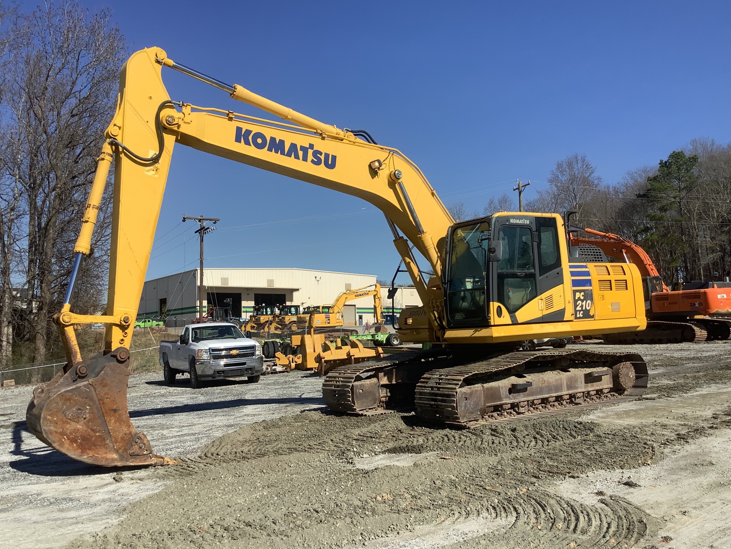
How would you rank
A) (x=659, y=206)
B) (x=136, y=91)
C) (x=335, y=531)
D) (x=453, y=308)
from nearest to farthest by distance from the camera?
(x=335, y=531) < (x=136, y=91) < (x=453, y=308) < (x=659, y=206)

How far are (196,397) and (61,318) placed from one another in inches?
312

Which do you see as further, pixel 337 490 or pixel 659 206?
pixel 659 206

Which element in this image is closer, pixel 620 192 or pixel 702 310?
pixel 702 310

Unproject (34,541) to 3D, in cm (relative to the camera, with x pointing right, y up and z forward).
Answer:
(-262, -211, 453)

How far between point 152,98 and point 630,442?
723cm

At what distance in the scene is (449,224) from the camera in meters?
9.58

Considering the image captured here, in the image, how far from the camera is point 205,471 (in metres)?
6.31

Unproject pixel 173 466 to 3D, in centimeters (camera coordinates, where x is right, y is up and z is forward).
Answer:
(-222, -222, 661)

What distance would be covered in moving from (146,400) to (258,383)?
3.46 meters

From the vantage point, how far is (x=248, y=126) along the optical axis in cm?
785

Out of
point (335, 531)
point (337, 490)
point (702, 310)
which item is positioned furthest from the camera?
point (702, 310)

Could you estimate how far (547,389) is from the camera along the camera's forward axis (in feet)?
30.0

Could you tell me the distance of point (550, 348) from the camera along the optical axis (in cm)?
990

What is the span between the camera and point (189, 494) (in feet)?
17.9

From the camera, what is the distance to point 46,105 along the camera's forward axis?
23.8 metres

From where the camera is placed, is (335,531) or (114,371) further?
(114,371)

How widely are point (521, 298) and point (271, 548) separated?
17.9 ft

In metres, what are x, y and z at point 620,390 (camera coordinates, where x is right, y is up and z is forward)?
(4.71, -2.15, 10.62)

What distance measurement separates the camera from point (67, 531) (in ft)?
15.4

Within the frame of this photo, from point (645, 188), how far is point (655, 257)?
713 cm

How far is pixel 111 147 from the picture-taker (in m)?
6.73

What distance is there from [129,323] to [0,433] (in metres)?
5.10
